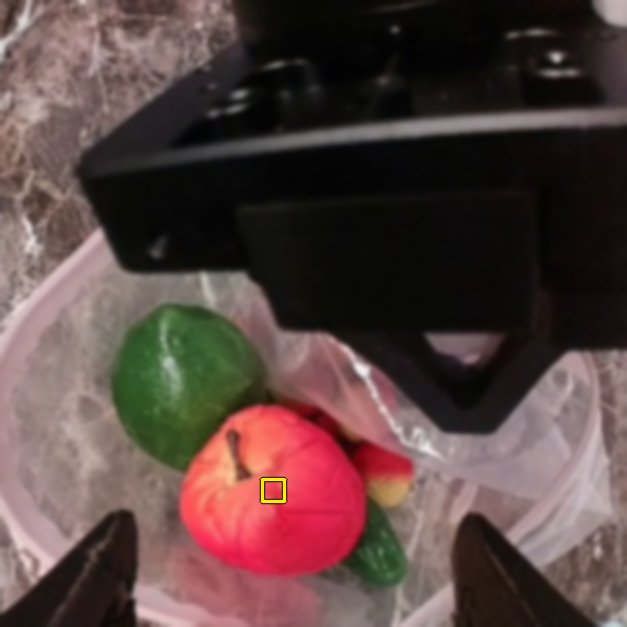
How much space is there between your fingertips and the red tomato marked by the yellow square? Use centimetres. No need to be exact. 9
